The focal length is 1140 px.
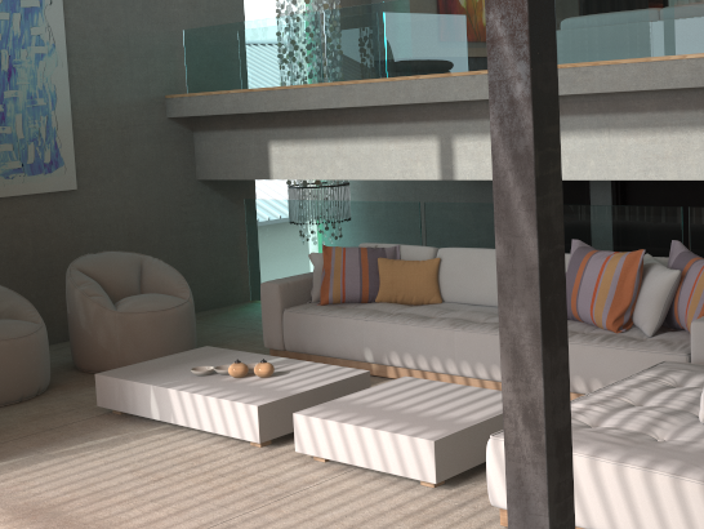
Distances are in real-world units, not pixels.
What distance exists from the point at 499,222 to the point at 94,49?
23.6 feet

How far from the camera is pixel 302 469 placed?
5.71 metres

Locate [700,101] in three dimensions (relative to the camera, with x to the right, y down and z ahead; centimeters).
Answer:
(214, -100, 699)

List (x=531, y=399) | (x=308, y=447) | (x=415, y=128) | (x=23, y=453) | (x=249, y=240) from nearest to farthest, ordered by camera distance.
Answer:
(x=531, y=399)
(x=308, y=447)
(x=23, y=453)
(x=415, y=128)
(x=249, y=240)

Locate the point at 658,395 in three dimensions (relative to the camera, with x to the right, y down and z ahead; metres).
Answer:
(1.38, 0.59, 5.21)

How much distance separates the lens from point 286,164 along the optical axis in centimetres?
946

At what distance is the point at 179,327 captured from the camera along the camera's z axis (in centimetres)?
815

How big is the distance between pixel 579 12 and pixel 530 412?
5059 millimetres

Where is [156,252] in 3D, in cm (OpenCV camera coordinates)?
(-171, -11, 995)

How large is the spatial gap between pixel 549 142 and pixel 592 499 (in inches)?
82.4

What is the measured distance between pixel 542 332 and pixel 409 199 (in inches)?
317

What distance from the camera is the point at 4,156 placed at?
8752 mm

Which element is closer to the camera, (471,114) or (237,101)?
(471,114)

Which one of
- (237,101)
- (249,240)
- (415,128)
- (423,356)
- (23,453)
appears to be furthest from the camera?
(249,240)

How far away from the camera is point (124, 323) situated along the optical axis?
7.93 meters

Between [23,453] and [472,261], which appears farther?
[472,261]

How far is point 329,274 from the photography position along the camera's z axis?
8.03m

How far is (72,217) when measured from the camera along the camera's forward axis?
928 cm

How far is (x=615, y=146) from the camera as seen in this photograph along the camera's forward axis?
7.42 meters

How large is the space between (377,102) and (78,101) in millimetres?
2607

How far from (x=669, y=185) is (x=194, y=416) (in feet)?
15.3

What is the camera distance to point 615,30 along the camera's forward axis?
7203 millimetres
